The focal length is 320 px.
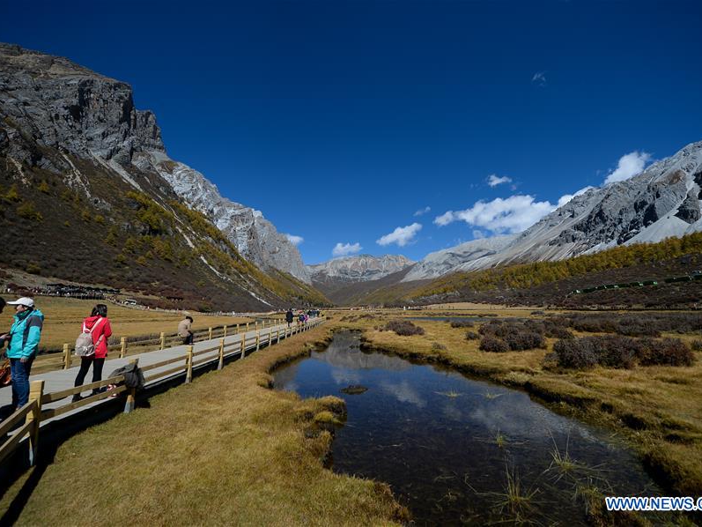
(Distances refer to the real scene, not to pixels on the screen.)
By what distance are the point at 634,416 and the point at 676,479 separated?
3.95m

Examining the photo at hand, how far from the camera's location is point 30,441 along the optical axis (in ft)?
22.2

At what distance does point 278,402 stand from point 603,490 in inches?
413

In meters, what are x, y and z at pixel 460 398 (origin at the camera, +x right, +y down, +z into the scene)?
(5.21, 6.47, 15.46)

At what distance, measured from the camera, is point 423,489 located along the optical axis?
828 cm

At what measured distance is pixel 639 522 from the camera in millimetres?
6569

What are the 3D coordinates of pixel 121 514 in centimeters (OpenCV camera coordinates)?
(-409, 446, 570)

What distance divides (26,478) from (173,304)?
192 ft

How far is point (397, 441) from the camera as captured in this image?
11.2 metres

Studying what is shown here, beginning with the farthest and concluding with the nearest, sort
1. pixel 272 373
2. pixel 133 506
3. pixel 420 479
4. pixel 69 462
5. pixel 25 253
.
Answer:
pixel 25 253
pixel 272 373
pixel 420 479
pixel 69 462
pixel 133 506

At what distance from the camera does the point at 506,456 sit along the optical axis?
9.80 m

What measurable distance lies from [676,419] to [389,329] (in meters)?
32.3

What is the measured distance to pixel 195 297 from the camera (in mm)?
70827

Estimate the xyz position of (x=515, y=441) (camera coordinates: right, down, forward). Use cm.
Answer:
(548, 595, 1079)

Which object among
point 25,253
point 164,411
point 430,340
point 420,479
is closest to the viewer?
point 420,479

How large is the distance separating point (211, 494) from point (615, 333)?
29.9 m

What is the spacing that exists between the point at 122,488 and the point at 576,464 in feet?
37.0

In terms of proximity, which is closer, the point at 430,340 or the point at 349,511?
the point at 349,511

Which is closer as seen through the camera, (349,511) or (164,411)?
(349,511)

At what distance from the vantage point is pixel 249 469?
7736 millimetres

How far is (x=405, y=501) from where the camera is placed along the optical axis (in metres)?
7.72

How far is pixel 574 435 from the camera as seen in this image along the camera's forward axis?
11.1 m

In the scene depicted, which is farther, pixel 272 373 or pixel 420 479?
pixel 272 373
